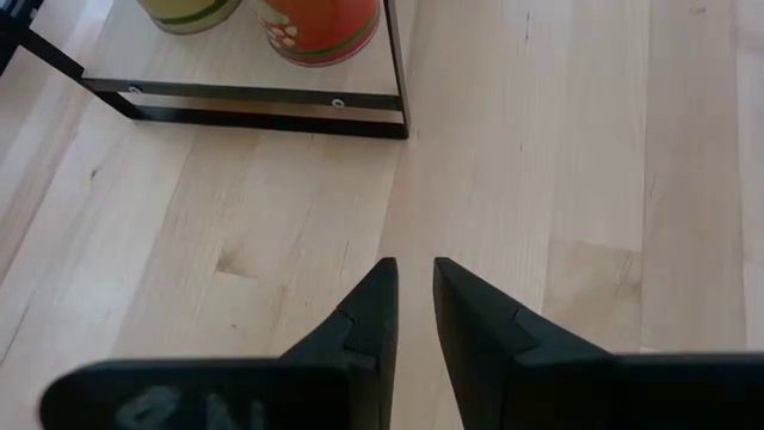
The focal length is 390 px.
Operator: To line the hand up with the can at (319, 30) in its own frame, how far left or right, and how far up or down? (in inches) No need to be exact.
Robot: The in-plane displacement from the gripper axis to the can at (319, 30) amounts to 2 inches left and 3 inches up.
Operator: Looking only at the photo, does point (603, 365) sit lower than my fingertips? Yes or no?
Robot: Yes.
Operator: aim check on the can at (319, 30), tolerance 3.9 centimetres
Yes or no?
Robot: No
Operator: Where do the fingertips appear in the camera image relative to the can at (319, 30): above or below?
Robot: In the camera image, the fingertips are below the can at (319, 30).
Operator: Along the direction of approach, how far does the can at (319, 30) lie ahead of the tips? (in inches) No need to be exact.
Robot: The fingertips would draw level with the can at (319, 30) after a forward move of 4 inches.
